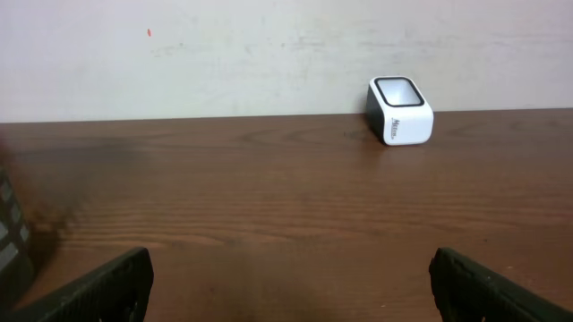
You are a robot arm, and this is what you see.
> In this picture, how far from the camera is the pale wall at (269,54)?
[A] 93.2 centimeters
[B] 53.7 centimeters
B
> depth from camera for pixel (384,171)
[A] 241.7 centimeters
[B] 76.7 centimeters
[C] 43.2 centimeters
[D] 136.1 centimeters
C
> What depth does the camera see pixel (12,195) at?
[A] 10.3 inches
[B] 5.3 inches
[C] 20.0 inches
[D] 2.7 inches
A
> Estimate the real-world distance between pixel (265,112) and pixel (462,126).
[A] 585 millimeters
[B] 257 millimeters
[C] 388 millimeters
C
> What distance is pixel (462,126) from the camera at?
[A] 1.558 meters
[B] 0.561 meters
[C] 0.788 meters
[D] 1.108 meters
B
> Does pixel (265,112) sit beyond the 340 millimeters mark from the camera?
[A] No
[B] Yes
B
